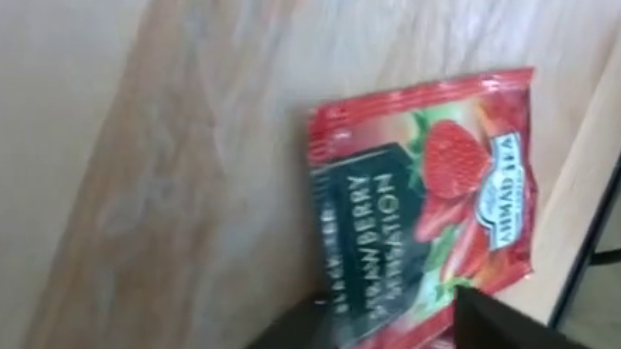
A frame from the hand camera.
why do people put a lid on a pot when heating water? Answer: It traps heat and steam so the water boils faster.
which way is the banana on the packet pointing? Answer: no banana, it's a strawberry
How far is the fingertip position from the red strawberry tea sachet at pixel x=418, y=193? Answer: approx 2.9 centimeters
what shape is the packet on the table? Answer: It's a flat, roughly rectangular packet with crimped ends.
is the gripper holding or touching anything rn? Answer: Can't tell for sure, the blurry dark tips are right by the packet's lower end but contact isn't clear.
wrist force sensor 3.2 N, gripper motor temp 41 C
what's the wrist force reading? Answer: The wrist force sensor reads 3.2 N.
